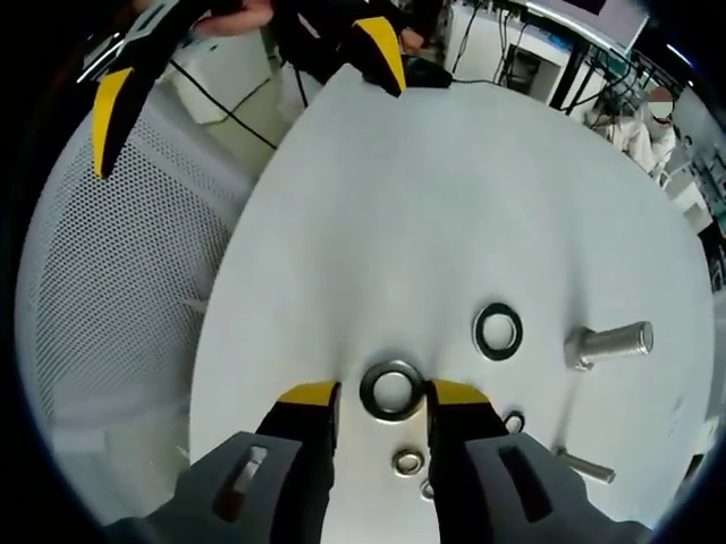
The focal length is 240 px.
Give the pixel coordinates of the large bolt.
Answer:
(607, 343)

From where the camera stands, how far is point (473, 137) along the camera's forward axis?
18.2 centimetres

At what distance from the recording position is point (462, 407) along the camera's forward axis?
77mm

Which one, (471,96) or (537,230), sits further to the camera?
(471,96)

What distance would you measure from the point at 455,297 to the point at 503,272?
0.127ft

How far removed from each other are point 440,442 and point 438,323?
0.074m

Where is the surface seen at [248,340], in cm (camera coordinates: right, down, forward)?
(-7.5, 3.9, 13.0)

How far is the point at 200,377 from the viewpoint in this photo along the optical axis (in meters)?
0.121

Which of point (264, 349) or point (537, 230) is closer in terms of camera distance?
point (264, 349)

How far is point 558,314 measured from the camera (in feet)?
0.417

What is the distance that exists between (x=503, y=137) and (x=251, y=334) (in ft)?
0.897

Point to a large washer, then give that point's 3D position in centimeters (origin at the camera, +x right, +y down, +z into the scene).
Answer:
[394, 389], at (1.2, 6.0, 11.9)

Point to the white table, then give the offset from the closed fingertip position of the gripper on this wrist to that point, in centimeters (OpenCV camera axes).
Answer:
(454, 204), offset (5.4, -11.2, 3.1)

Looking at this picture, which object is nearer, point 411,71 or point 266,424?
point 266,424

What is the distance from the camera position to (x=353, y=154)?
0.175 meters

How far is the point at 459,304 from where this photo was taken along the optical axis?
0.133m

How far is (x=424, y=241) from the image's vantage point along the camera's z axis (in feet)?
0.483

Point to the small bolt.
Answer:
[584, 465]

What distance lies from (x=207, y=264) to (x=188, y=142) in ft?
0.339

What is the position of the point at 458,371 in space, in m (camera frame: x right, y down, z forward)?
(0.048, 0.053, 0.121)

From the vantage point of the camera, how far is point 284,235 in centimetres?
15.3
